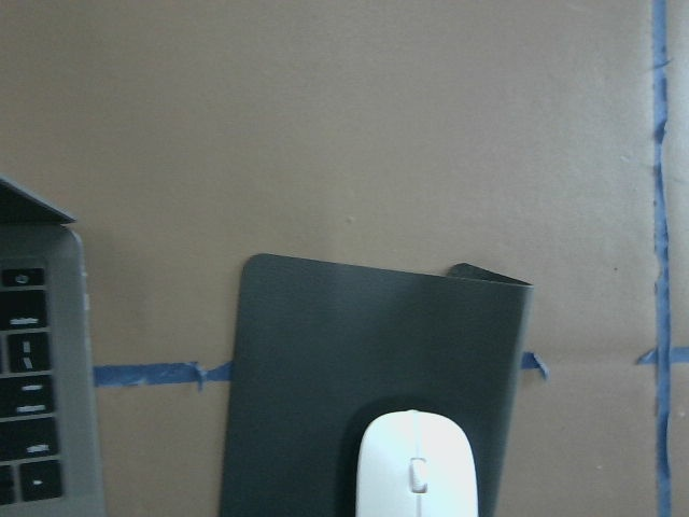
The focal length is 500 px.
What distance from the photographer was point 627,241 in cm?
29.7

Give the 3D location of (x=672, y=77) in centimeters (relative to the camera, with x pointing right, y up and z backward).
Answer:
(20.2, 11.4, -30.8)

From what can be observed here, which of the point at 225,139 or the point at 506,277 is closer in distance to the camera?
the point at 225,139

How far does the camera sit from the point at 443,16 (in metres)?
0.274

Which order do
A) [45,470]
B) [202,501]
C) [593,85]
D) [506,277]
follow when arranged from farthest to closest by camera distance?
[593,85], [506,277], [202,501], [45,470]

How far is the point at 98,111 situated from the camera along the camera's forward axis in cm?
23.3

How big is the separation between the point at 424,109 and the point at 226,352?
16.4 centimetres

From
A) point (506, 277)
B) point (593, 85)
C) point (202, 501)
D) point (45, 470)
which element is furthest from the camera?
point (593, 85)

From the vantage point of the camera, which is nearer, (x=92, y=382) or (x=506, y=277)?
(x=92, y=382)

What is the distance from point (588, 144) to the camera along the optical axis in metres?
0.293

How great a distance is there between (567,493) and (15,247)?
1.022ft

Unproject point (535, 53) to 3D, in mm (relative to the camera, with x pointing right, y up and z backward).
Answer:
(109, 119, -286)

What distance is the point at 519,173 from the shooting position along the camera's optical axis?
0.925 feet

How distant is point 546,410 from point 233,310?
0.600 feet

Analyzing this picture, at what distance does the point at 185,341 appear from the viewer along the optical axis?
0.240 metres

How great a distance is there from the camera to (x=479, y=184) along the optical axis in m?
0.276

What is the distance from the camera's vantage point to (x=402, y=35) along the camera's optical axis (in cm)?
26.8

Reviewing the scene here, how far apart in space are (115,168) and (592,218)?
259 millimetres

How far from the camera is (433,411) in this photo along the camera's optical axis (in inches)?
10.18

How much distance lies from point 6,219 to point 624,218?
0.320m

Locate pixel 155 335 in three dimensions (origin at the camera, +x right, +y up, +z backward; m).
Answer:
(-0.090, -0.035, -0.237)

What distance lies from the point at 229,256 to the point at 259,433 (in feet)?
0.289

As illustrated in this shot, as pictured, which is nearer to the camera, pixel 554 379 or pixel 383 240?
pixel 383 240
